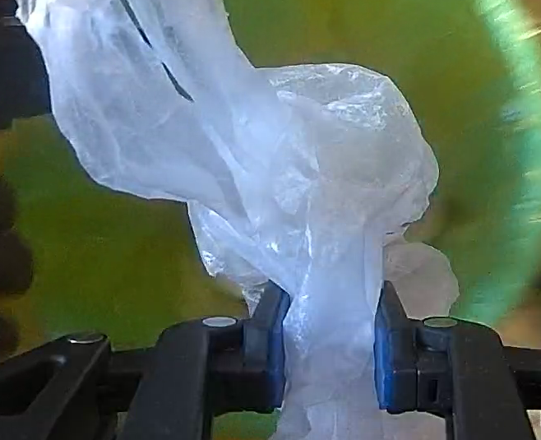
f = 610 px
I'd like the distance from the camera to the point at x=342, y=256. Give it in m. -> 0.116 m
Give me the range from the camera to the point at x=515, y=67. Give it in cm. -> 29.4 cm
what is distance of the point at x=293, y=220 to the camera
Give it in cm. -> 11.8 cm
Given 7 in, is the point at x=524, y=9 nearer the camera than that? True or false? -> false
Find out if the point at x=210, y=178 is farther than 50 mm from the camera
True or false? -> true
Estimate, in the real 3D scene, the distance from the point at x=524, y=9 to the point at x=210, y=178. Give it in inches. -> 10.9 in
